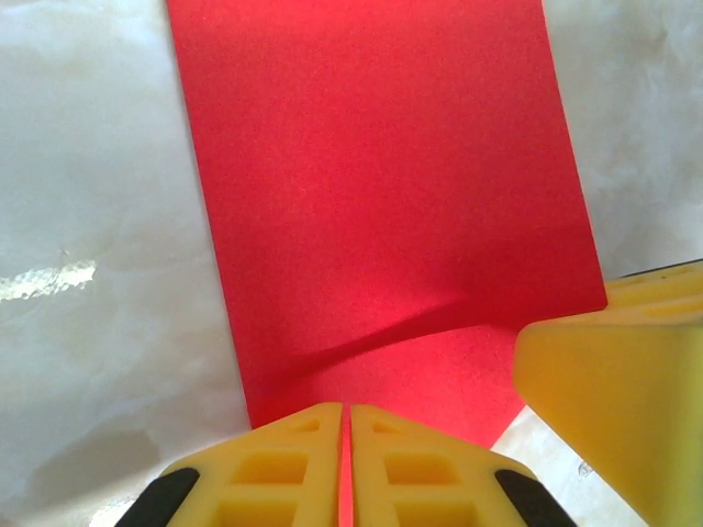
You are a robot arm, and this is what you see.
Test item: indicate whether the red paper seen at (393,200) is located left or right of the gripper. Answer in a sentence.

In the photo, the red paper is found to the right of the gripper.

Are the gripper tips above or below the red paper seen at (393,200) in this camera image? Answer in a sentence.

In the camera image, the gripper tips are below the red paper seen at (393,200).

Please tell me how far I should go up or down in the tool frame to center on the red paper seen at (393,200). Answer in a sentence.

For the arm to point straight at the red paper seen at (393,200), its up/down shift in the end effector's frame is 3.7 centimeters up.

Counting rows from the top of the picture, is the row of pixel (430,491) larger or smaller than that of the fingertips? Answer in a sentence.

The row number is larger for pixel (430,491).

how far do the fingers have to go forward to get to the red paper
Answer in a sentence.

Along the gripper's pointing direction, the red paper lies ahead of the fingertips by 4.2 centimeters.

